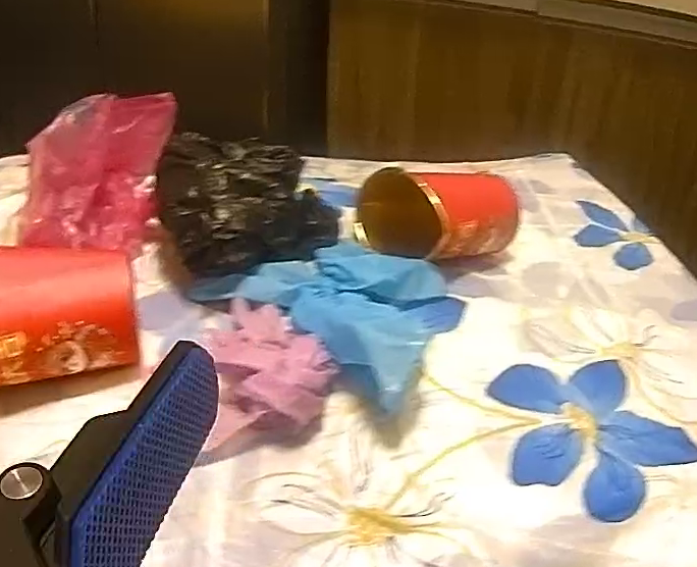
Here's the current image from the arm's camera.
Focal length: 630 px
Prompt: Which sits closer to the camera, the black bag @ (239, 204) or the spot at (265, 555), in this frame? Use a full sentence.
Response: Weighing the black bag @ (239, 204) against the spot at (265, 555) for camera distance, the nearer is the spot at (265, 555).

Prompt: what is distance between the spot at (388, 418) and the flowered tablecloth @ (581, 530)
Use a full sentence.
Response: The estimated distance from the flowered tablecloth @ (581, 530) to the spot at (388, 418) is 94 mm.

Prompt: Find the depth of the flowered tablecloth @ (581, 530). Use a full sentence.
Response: The depth of the flowered tablecloth @ (581, 530) is 220 mm.

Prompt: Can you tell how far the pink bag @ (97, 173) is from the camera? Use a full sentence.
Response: The pink bag @ (97, 173) sits 345 mm from the camera.

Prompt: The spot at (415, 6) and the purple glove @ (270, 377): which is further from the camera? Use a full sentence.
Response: Of the spot at (415, 6) and the purple glove @ (270, 377), the camera is farther from the spot at (415, 6).

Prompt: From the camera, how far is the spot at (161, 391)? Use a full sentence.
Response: Seen from the camera, the spot at (161, 391) lies at a depth of 101 mm.

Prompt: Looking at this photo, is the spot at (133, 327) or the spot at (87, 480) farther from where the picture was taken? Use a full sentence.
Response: Of the pair the spot at (133, 327) and the spot at (87, 480), the one farther out is the spot at (133, 327).

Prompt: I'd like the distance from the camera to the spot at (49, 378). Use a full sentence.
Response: The distance from the camera to the spot at (49, 378) comes out to 279 mm.

